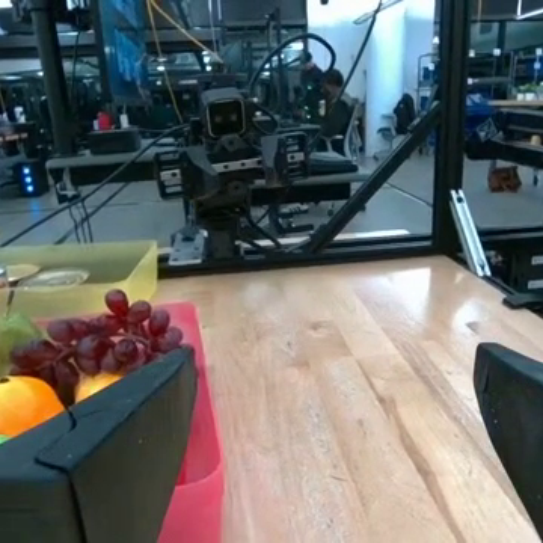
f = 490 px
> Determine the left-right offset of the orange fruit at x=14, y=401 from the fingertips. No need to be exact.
Left: 19 centimeters
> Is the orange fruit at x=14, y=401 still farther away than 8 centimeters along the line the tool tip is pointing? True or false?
True
